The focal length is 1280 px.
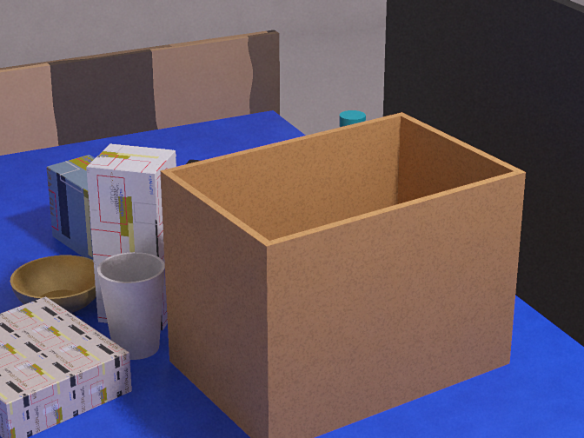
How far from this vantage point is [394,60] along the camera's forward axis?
209.3 centimetres

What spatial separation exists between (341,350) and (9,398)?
0.32m

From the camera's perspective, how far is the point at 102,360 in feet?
4.16

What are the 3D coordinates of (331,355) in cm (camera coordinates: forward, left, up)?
(120.1, -3.7, -12.9)

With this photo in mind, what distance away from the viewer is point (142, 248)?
4.506 ft

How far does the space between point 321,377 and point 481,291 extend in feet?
0.64

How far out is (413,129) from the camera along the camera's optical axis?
138.5 centimetres

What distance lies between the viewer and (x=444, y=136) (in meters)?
1.34

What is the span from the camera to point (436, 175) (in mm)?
1368

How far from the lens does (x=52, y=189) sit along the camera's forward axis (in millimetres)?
1590

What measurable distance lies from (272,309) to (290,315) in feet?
0.07

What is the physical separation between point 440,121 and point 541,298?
339 millimetres

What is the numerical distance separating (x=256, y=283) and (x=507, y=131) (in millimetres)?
787

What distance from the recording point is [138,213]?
1.36 meters

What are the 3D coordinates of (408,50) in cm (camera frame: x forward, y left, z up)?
(204.5, -18.6, 27.0)

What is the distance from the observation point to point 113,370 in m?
1.27

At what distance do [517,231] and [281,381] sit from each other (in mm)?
292

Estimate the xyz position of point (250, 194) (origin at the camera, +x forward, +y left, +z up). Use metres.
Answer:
(1.324, 0.043, 0.026)
